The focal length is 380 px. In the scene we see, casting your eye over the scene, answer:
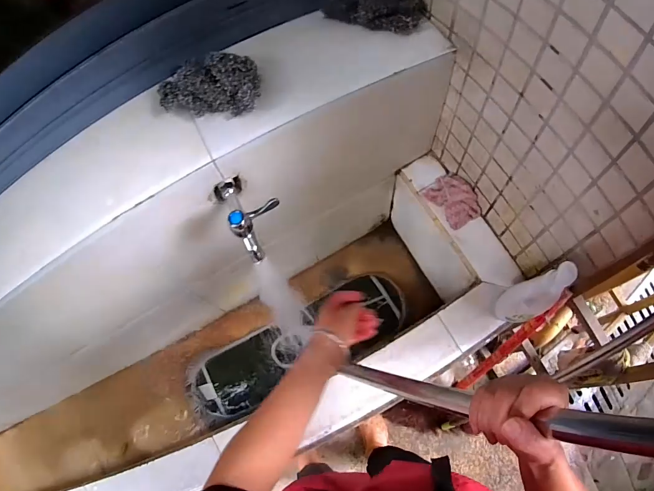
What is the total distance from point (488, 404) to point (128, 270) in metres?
0.547

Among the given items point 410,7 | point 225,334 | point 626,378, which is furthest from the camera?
point 225,334

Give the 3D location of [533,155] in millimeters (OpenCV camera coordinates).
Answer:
(293, -124, 476)

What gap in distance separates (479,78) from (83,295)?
71.4 centimetres

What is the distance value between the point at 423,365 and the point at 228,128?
0.475m

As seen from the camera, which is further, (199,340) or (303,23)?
(199,340)

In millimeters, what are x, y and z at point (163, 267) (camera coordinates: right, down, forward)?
(-278, 40, 612)

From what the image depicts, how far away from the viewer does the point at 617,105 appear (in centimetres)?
29.8

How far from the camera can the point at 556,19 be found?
0.306 meters

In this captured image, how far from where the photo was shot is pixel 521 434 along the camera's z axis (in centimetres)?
21.8

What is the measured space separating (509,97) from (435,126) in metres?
0.234

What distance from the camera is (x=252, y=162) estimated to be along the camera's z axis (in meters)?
0.501

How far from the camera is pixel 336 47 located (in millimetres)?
479

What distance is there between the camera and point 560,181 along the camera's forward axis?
1.474ft

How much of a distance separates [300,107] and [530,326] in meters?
0.642

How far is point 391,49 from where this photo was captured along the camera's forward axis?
485mm

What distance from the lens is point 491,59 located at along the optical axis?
0.448 m

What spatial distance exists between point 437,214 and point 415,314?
302 mm

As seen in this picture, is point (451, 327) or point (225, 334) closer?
point (451, 327)

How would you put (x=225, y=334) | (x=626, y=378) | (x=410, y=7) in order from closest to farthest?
(x=410, y=7) → (x=626, y=378) → (x=225, y=334)

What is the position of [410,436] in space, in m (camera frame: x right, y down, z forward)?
(0.300, 0.692, 1.240)

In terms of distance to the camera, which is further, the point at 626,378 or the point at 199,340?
the point at 199,340

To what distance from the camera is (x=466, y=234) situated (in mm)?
687
